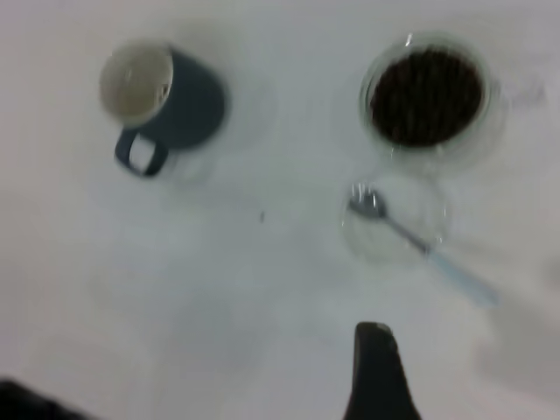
From where the picture was taken, point [418, 118] is about 0.386 m away.
A straight line from point [474, 175] to point [256, 230] would be 0.192 m long.
The scene depth at point [538, 126] is 0.408 m.
